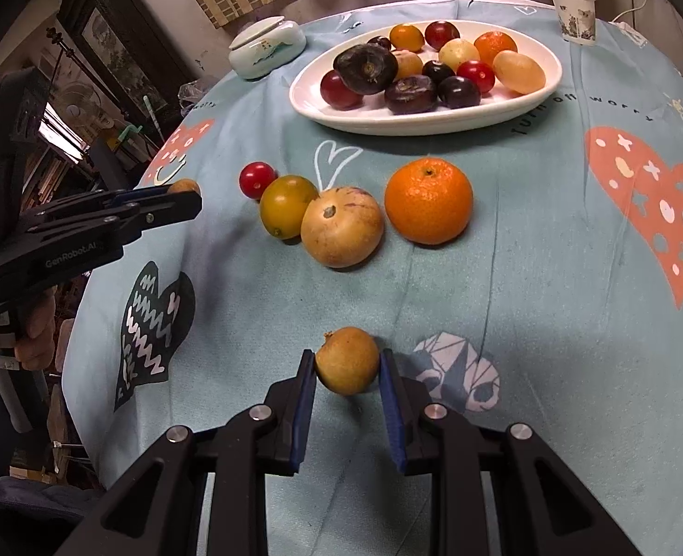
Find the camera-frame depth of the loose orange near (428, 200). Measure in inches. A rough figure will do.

5 in

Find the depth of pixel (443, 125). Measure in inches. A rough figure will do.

6 in

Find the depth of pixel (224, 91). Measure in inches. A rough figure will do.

16 in

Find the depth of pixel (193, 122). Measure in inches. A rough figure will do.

15 in

